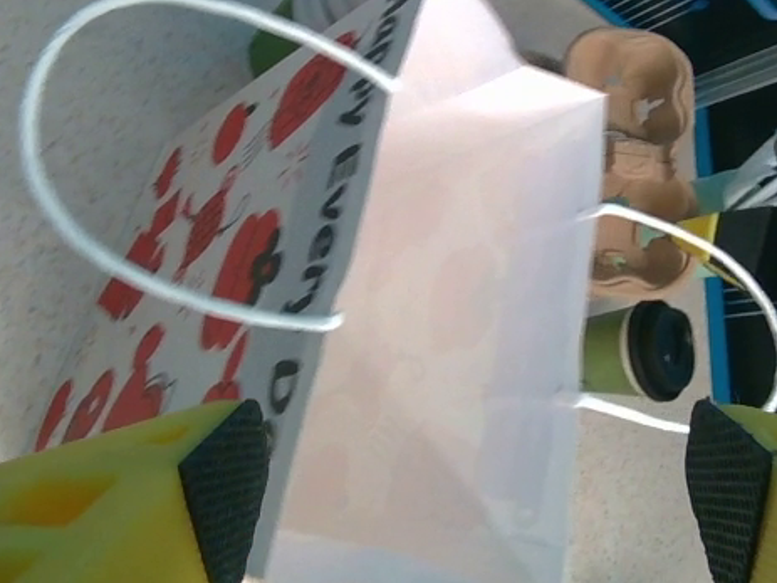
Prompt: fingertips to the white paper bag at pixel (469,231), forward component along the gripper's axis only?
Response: That'd be 8.5 in.

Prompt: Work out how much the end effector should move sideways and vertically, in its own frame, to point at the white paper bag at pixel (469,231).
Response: Go 0.2 in left and 3.6 in down.

